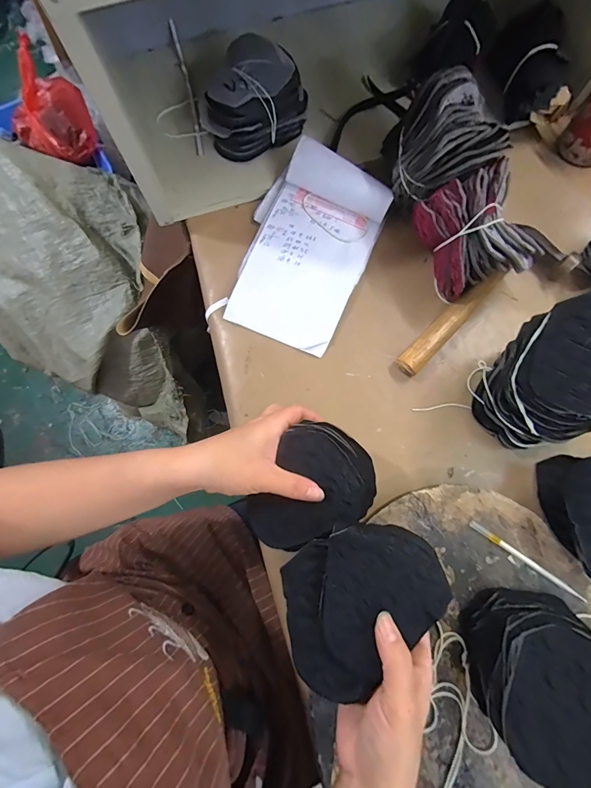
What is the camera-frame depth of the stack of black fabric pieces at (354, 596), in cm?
28.3
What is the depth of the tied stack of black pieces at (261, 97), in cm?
44.7
